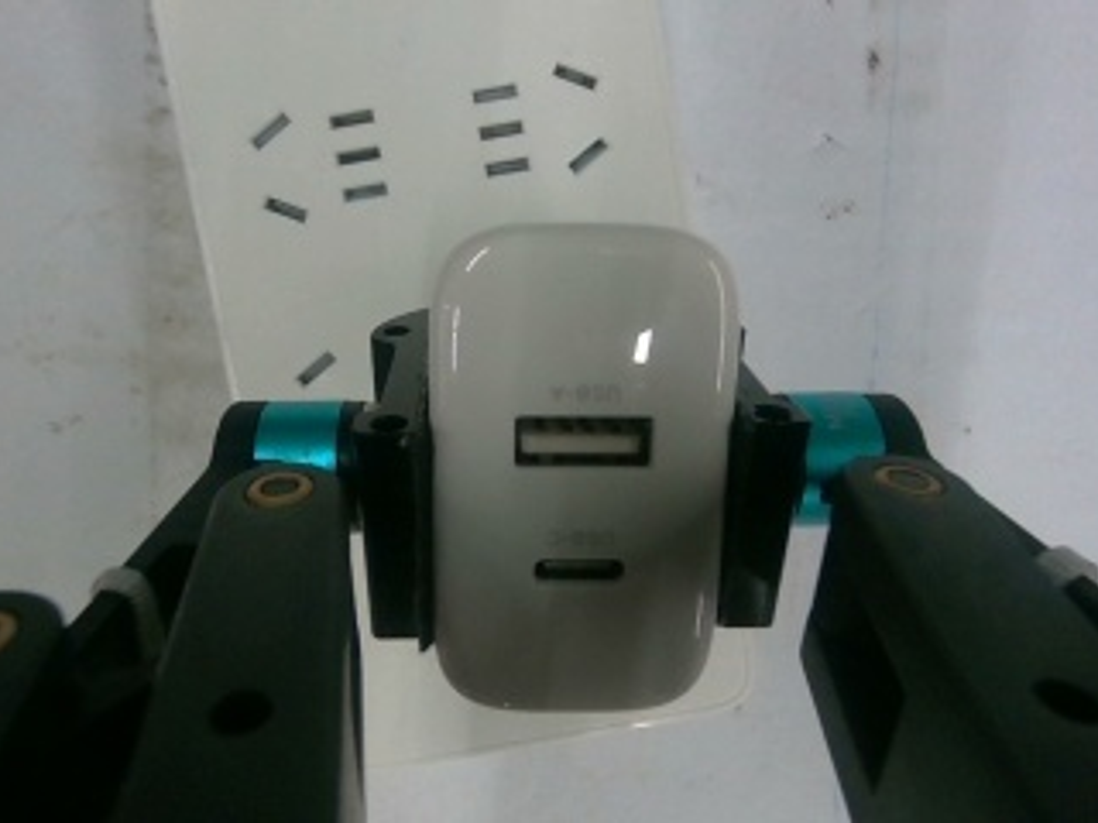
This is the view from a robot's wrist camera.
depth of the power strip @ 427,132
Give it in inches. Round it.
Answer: 5
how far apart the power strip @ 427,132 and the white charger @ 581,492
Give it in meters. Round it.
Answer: 0.07
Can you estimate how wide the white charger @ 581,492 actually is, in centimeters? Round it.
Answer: 4
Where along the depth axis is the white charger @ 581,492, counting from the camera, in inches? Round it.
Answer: 4
